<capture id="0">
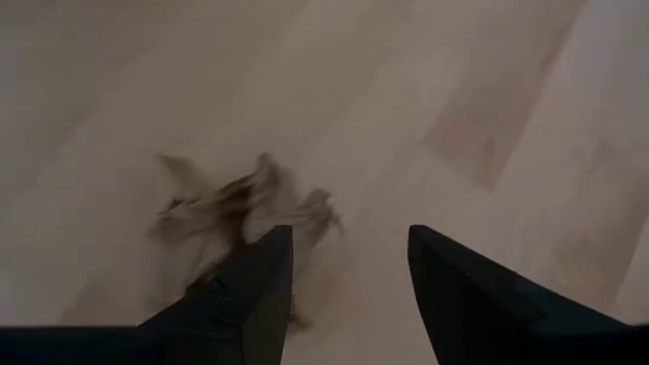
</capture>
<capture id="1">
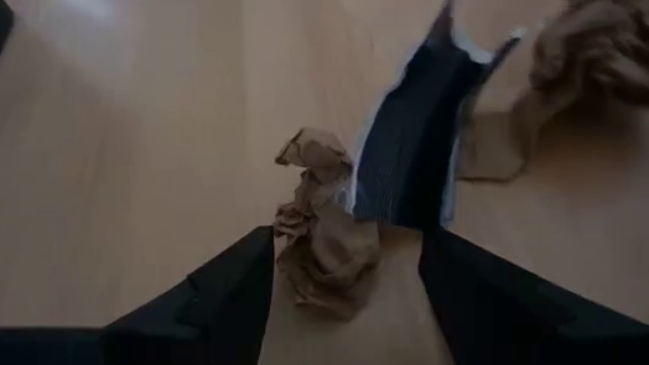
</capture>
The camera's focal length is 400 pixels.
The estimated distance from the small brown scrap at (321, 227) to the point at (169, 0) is 0.153 m.
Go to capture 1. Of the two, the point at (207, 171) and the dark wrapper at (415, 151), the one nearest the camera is the dark wrapper at (415, 151).
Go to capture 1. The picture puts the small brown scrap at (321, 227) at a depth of 0.104 m.
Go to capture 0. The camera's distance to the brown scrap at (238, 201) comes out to 0.170 m.
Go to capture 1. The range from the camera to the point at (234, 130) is 0.143 m.
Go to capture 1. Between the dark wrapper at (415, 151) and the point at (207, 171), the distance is 0.071 m.
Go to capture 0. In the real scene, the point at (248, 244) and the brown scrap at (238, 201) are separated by 0.019 m, point to point.
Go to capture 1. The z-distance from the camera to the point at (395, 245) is 0.111 m.
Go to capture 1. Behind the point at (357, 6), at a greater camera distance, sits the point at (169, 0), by 0.030 m.
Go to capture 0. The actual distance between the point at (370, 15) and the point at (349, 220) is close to 0.104 m.
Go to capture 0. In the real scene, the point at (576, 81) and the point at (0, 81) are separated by 0.280 m, point to point.
